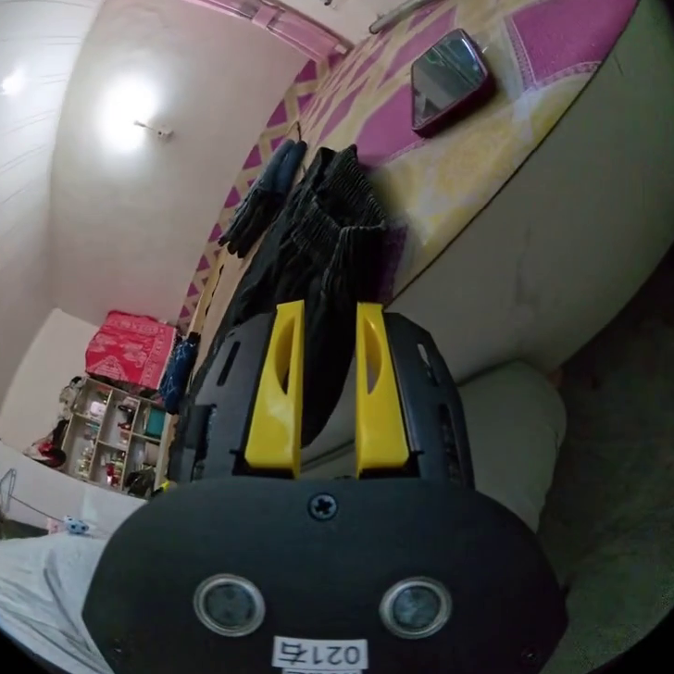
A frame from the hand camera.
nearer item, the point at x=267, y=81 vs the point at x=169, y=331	the point at x=267, y=81
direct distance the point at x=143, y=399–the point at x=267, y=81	3.75 m
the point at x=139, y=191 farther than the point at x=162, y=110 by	0.50 m
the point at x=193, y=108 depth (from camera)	1.38 m
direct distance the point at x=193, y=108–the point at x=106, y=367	3.03 m
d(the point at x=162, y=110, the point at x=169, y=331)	2.73 m
